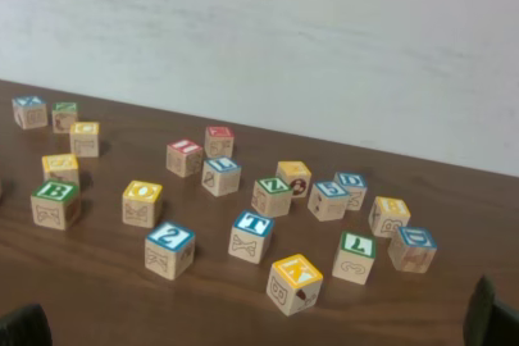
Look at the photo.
**Question:** Suppose the yellow block seen at <142, 191> is rotated so it points at the cube seen at <250, 236>. Does it then point right or left in the camera's view?
**Answer:** Right

**Question:** As the camera sees it, on which side, right or left, is the cube seen at <250, 236> free to be touched without a sideways swipe also catching the yellow block seen at <142, 191>?
**Answer:** Right

